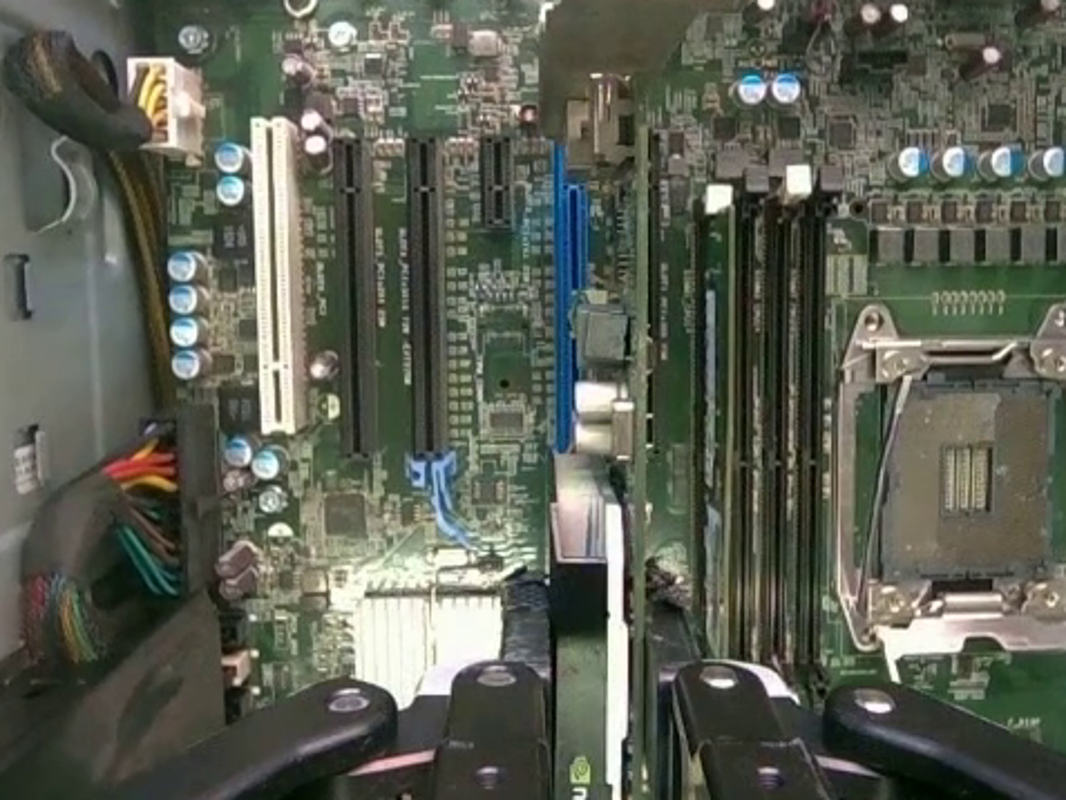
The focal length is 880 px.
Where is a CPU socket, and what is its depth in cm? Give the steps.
Position in the image: (971, 530)
Edge pixels: (963, 338), (970, 638)
Span in the image = √((970 − 963)² + (638 − 338)²) = 300 px
True span ≈ 8.6 cm
Distance from the camera = focal length × true span / span in the image = 880 × 8.6 / 300 = 25.2 cm
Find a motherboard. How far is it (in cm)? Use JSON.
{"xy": [939, 255], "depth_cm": 25.0}
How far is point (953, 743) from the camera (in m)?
0.092
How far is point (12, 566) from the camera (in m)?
0.187
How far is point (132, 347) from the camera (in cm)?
24.3
